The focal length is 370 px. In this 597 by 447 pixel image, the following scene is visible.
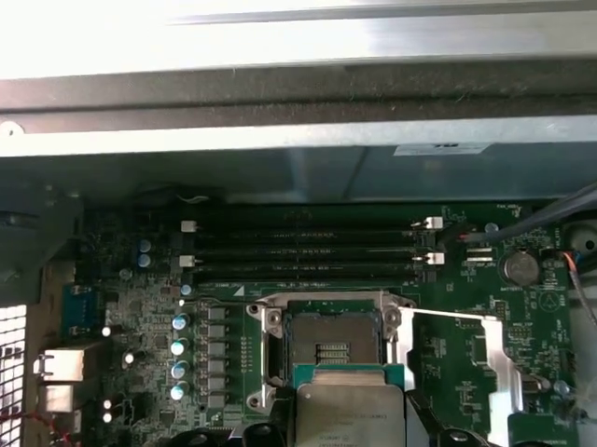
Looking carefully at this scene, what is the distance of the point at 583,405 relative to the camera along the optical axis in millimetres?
214

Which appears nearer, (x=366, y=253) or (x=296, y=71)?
(x=296, y=71)

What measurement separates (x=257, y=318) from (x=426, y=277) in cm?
10.2

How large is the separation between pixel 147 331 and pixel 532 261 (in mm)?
236

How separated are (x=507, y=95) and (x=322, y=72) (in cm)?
4.1

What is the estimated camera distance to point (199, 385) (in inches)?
8.76

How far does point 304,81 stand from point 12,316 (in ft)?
0.65

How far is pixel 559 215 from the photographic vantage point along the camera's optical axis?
0.491 feet

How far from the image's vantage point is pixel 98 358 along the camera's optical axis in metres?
0.21

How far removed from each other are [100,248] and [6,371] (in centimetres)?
8.0

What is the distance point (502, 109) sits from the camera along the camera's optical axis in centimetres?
8.0

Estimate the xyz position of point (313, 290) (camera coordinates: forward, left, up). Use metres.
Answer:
(0.225, -0.009, -0.038)

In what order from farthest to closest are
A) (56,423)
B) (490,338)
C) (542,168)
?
1. (56,423)
2. (490,338)
3. (542,168)

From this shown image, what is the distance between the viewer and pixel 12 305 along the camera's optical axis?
0.609ft

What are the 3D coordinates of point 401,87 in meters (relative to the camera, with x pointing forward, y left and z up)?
(0.081, -0.023, 0.031)

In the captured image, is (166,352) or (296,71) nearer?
(296,71)

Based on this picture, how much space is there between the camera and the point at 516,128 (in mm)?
80

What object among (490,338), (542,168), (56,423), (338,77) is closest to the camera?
(338,77)

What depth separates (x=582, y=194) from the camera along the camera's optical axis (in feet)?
0.47

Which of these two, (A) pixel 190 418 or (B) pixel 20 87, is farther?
(A) pixel 190 418

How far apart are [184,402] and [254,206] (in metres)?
0.13

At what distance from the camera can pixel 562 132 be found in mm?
80

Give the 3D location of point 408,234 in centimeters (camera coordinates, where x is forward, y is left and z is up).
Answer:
(22.3, -6.6, -0.4)
